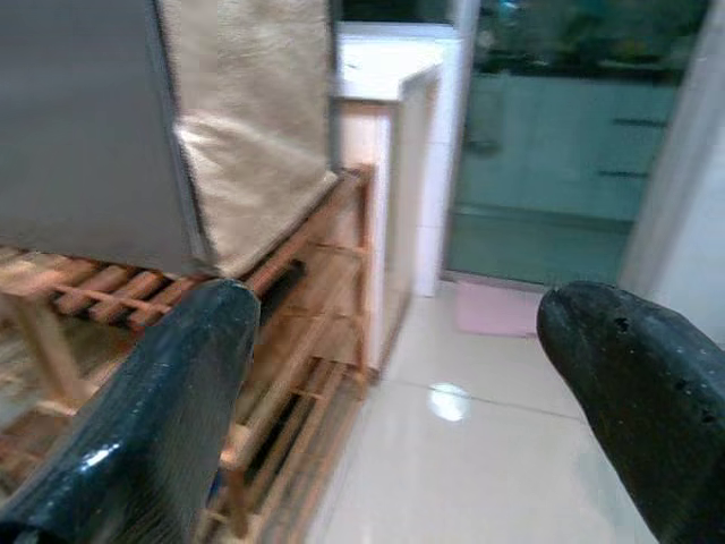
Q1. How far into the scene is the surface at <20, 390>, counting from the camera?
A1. about 62.7 centimeters

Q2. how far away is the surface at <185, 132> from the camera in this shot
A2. about 41.6 centimeters

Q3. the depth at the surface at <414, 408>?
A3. about 116.5 centimeters

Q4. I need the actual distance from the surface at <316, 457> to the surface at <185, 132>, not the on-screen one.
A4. about 79.0 centimeters

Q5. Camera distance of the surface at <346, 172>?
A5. about 86.8 centimeters

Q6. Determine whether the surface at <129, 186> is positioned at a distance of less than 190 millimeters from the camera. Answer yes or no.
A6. no

